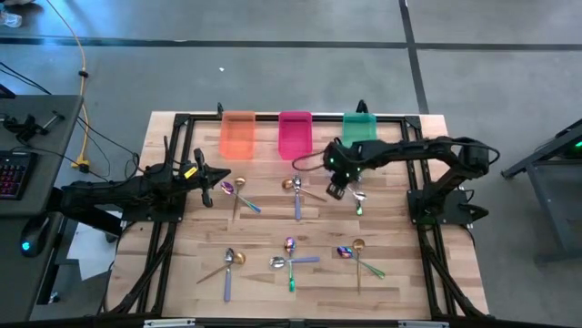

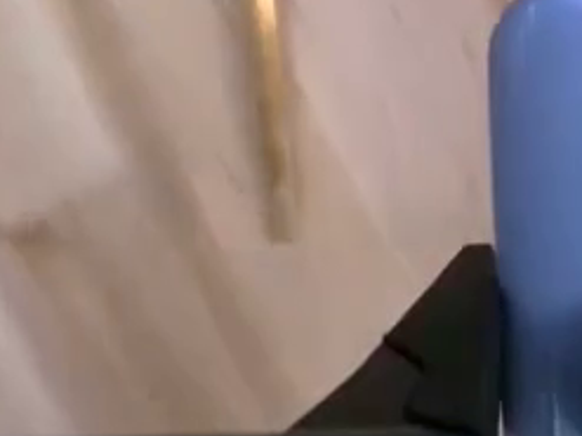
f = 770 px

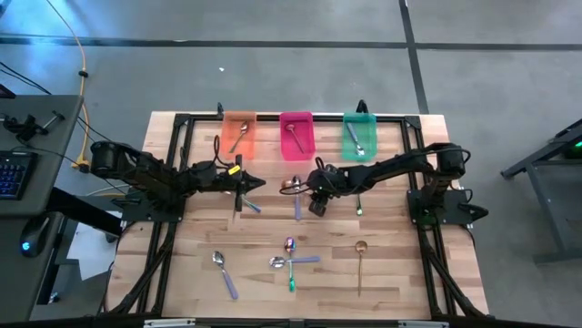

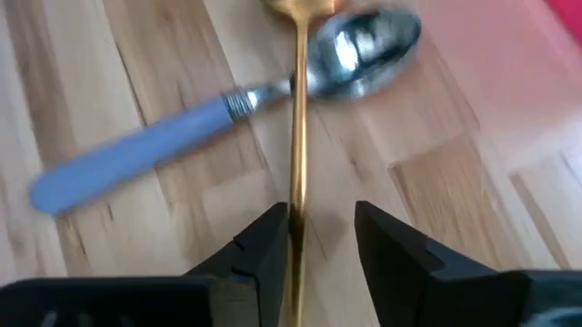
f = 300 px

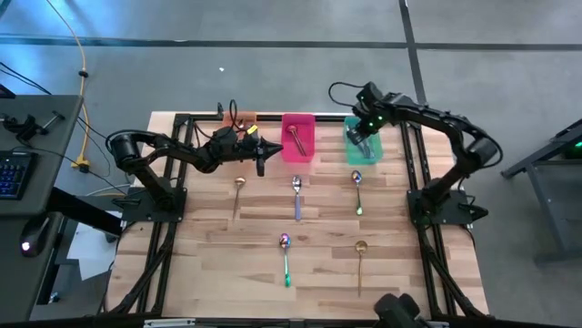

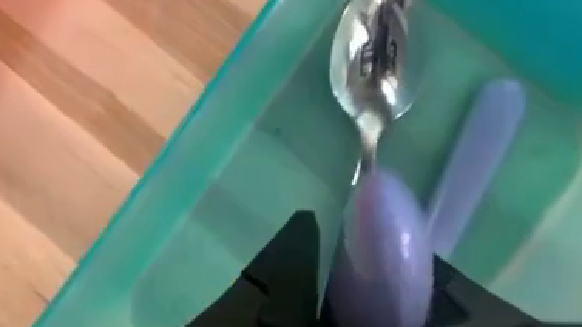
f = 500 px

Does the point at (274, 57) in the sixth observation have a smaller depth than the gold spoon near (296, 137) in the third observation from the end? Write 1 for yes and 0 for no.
0
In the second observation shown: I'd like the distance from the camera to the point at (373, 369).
7.0 cm
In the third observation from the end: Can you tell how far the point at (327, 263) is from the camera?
11.4 cm
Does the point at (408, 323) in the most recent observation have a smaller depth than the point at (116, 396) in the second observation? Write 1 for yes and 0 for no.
1
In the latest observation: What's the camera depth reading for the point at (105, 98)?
19.9 cm
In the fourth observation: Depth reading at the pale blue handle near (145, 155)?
11.6 cm
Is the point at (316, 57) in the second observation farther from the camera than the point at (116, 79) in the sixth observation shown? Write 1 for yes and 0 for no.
0
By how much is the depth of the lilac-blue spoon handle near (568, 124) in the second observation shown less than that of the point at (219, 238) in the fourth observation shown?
4.4 cm
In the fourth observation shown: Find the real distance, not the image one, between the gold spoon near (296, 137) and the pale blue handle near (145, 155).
6.0 cm
